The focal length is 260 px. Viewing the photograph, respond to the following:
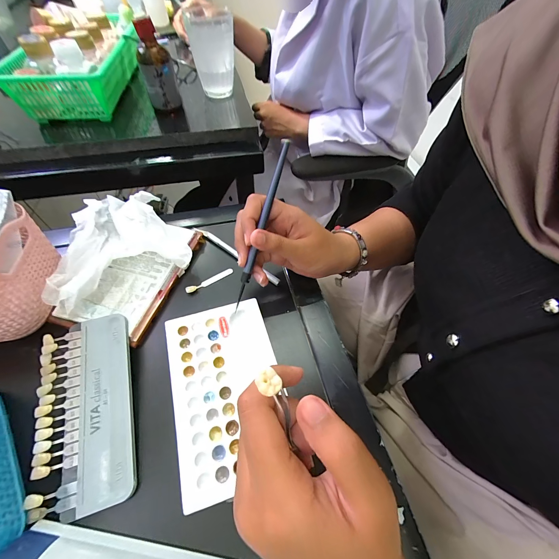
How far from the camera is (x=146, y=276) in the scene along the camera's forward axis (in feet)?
0.927

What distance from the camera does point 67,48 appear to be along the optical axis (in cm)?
31.8

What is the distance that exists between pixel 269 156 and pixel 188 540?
744 millimetres

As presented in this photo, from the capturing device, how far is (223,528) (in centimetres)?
18.7

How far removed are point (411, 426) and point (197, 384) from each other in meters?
0.281

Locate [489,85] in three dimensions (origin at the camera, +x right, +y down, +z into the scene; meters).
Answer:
(0.145, -0.134, 0.181)

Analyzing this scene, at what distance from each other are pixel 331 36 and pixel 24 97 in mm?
467

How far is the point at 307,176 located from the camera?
0.568m

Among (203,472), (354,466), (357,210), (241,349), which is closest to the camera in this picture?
(354,466)

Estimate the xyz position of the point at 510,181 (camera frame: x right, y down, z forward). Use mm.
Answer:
(140, -59, 159)

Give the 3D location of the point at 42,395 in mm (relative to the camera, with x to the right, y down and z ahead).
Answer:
(-192, 94, 212)

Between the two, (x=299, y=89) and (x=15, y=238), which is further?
(x=299, y=89)

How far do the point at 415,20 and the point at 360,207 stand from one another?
0.411 metres

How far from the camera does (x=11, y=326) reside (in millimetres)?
229

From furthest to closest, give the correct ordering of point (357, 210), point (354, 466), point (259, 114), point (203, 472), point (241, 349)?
point (357, 210), point (259, 114), point (241, 349), point (203, 472), point (354, 466)

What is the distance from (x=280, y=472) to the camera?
0.350 ft

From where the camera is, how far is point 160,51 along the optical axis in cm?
33.4

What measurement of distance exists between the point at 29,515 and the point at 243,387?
0.530 ft

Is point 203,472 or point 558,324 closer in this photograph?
point 558,324

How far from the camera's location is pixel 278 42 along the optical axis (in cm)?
59.3

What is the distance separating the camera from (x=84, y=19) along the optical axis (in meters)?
0.410

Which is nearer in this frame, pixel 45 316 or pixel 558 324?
pixel 558 324

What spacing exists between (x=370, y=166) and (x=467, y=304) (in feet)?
1.483
